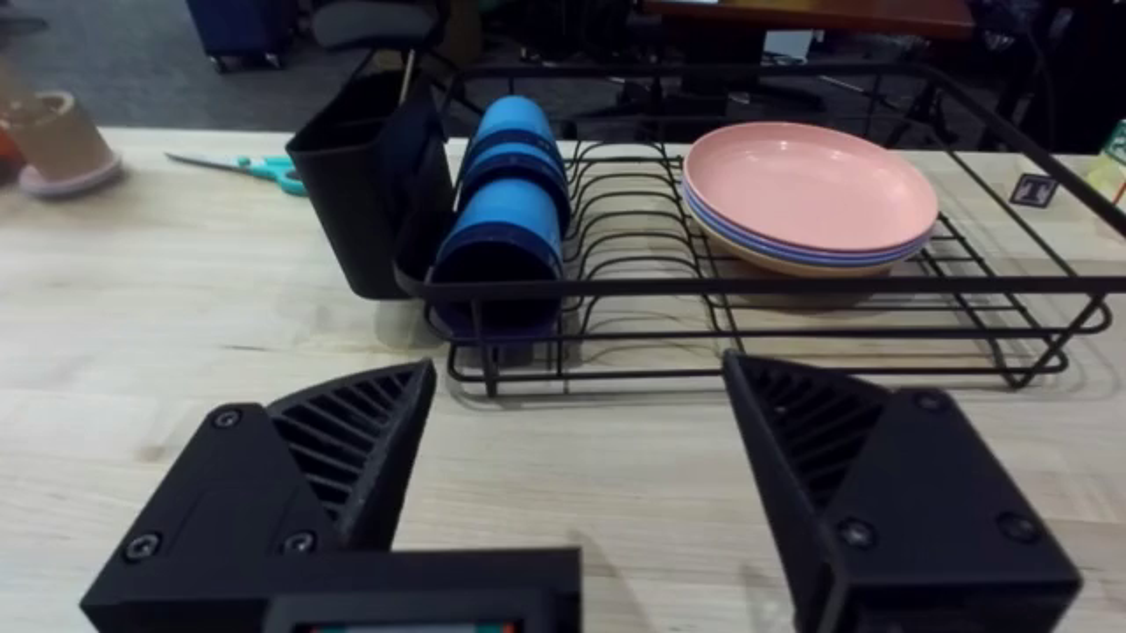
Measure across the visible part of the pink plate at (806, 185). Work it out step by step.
Actual span: about 17.5 cm
Edges: (685, 166), (937, 208)
Apparent span = sqrt((937 - 685)^2 + (208 - 166)^2) = 255 px
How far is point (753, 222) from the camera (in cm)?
46.7
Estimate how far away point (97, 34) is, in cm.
367.6
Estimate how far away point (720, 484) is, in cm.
33.6
